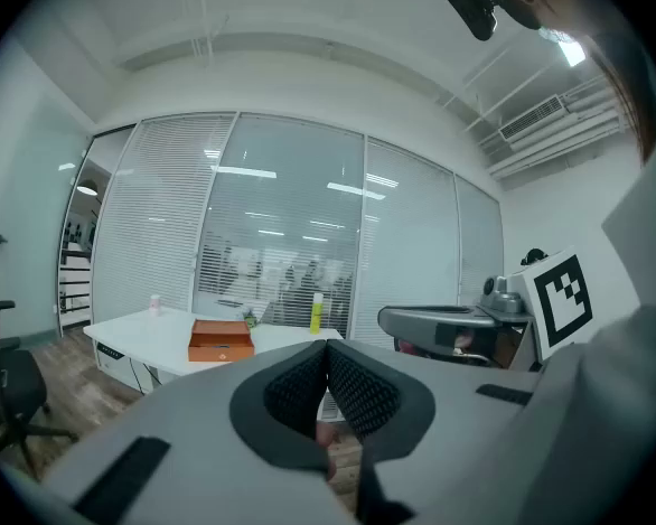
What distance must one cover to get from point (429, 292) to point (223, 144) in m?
2.056

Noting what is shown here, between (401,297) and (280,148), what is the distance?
1.482 meters

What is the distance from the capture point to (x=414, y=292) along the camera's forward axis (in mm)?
1315

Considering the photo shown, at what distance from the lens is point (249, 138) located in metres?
1.038

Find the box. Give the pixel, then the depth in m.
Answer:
(221, 340), 0.604 m

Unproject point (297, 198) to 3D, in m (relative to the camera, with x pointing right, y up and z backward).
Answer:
(-0.211, 0.443, -1.111)

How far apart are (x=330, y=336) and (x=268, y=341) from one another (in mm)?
372

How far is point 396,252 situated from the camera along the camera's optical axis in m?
1.286

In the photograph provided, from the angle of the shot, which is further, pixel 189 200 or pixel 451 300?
pixel 451 300

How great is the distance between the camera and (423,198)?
4.613 feet

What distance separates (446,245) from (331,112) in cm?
163.2

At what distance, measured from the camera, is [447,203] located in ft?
4.912

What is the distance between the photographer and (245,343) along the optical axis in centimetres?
65.3

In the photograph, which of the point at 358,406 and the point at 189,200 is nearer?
the point at 358,406

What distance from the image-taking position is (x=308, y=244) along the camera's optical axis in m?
1.117

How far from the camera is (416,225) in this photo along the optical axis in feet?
4.462

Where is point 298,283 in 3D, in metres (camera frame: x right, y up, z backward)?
(-0.194, -0.140, -1.089)

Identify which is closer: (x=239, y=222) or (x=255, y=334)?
(x=255, y=334)
